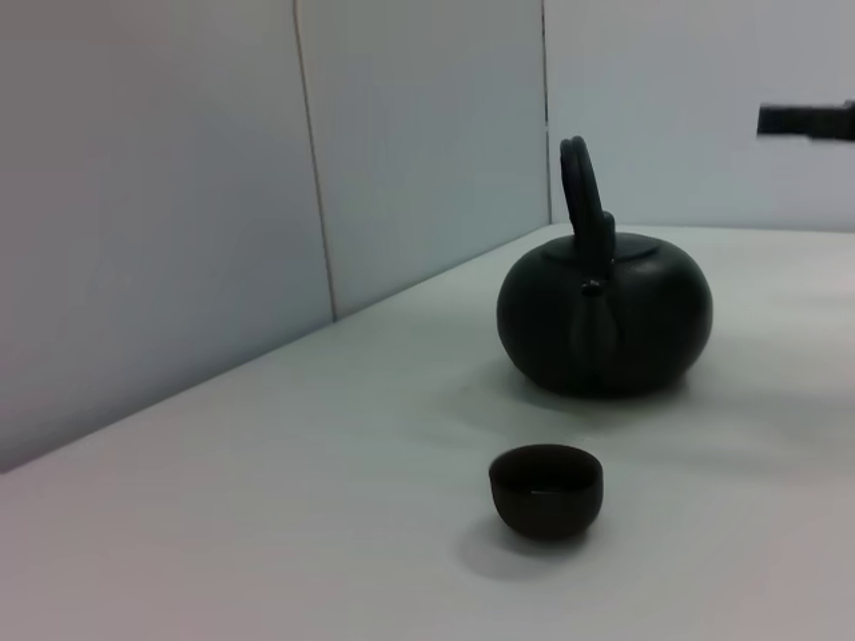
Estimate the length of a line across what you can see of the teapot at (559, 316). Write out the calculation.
True size ≈ 11.2 cm
Endpoints: (512, 360), (647, 236)
Apparent size = sqrt((647 - 512)^2 + (360 - 236)^2) = 183 px
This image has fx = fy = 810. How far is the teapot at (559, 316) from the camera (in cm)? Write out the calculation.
Distance from the camera = focal length * true size / apparent size = 810 * 11.2 / 183 = 49.6 cm
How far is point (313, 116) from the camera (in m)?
0.659
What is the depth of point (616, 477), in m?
0.410
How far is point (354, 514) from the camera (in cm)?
40.0
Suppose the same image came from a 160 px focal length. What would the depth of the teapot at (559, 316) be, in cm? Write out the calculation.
Distance from the camera = focal length * true size / apparent size = 160 * 11.2 / 183 = 9.8 cm
